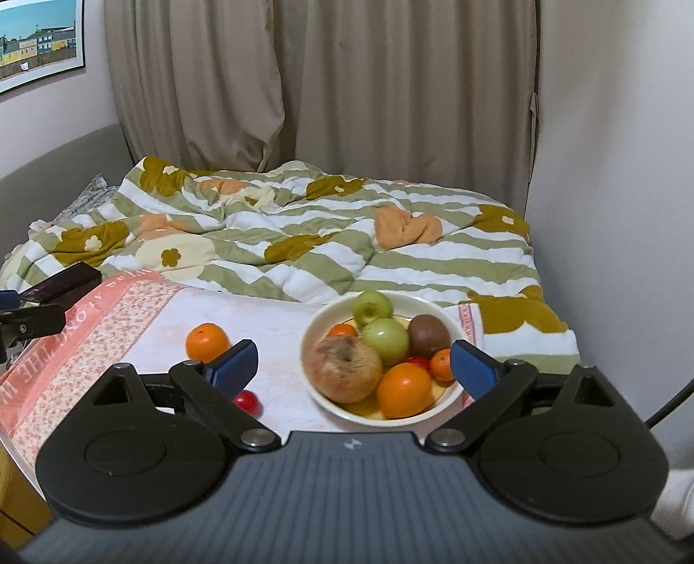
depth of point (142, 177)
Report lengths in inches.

Approximately 44.0 in

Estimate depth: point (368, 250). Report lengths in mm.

Approximately 893 mm

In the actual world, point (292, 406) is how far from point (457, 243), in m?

Approximately 0.737 m

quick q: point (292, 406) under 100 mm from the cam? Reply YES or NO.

NO

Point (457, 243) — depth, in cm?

Approximately 92.2 cm

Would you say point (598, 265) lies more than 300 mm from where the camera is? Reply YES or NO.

YES

